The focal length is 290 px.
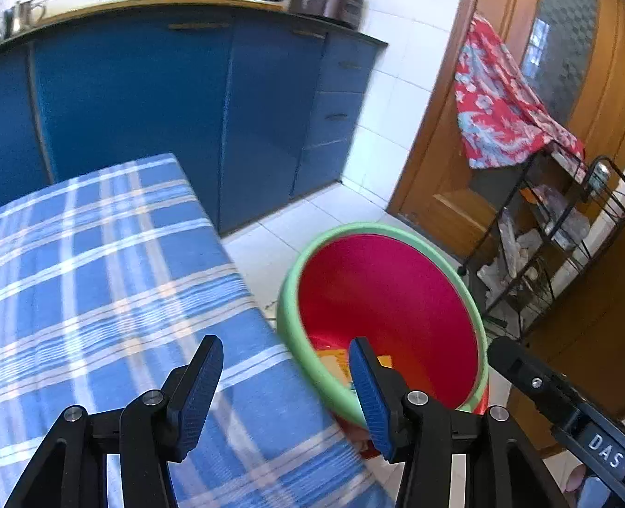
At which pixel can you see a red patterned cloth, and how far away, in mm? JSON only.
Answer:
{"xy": [499, 108], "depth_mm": 787}

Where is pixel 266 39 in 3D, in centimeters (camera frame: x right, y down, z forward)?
(-11.0, -58.4, 61.0)

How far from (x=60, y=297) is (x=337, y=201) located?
4.192 feet

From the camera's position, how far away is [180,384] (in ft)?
0.251

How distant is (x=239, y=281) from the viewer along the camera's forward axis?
22.6cm

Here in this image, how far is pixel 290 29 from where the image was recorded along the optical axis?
64.0 centimetres

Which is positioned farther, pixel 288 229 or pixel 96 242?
pixel 288 229

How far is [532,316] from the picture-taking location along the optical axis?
3.235ft

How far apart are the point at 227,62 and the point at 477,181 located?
1.039 metres

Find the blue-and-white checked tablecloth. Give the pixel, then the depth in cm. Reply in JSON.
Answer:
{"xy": [77, 285], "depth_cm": 18.0}

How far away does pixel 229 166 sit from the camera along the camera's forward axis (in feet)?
2.695

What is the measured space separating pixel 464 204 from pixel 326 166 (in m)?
0.657

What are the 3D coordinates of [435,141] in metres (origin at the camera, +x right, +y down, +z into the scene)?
(0.535, -0.482, 1.090)

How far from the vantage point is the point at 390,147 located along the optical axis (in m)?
1.246

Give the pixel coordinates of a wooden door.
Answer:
[583,89]

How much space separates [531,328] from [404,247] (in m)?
0.925

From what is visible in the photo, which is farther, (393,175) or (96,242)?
(393,175)

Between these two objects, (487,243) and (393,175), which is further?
(393,175)

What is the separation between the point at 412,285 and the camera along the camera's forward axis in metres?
0.382

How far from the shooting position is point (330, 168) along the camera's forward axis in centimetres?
134.1
